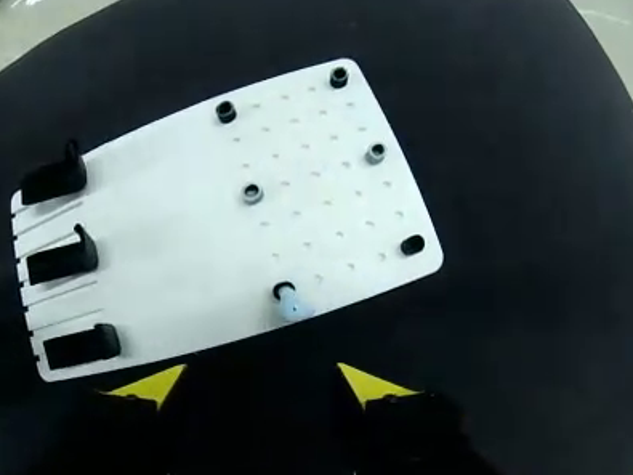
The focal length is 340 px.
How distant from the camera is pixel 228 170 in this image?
0.676 feet

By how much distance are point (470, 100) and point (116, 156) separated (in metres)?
0.27

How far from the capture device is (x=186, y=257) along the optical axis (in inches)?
7.68

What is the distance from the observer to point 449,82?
0.23 meters

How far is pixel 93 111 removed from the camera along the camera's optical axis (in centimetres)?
21.7

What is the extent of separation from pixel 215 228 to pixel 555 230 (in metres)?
0.24

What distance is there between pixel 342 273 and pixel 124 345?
145 millimetres

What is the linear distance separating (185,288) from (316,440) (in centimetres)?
12.4

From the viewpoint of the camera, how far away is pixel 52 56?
0.23m

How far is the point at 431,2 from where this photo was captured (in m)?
0.25

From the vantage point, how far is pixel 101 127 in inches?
8.42

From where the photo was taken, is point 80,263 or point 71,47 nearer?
point 80,263

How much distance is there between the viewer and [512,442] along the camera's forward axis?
0.601 ft

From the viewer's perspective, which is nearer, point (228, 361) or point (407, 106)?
point (228, 361)

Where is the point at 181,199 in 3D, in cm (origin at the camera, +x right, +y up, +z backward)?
(-8.4, 2.4, -20.1)

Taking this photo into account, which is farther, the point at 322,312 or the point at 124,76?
the point at 124,76

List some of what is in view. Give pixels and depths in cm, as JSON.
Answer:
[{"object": "earbud", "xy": [292, 302], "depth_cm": 16.6}]

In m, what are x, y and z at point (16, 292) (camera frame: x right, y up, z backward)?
(-0.234, -0.042, -0.187)
